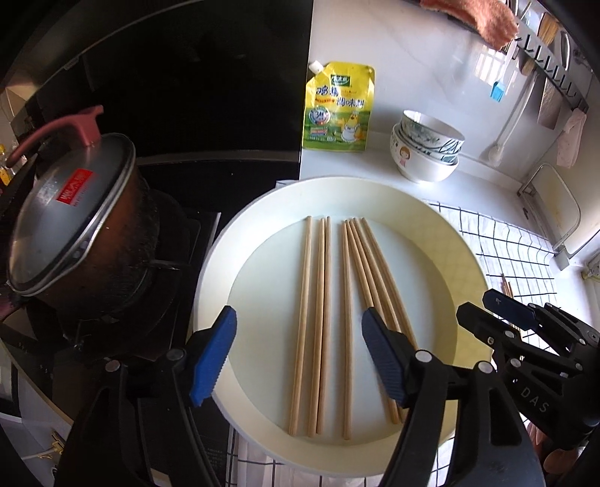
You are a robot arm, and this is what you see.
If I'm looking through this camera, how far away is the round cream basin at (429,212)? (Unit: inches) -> 9.2 in
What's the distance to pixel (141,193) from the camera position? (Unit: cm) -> 17.0 cm
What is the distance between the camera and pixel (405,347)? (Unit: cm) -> 7.8 cm
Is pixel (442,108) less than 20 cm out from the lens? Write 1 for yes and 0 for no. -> 0
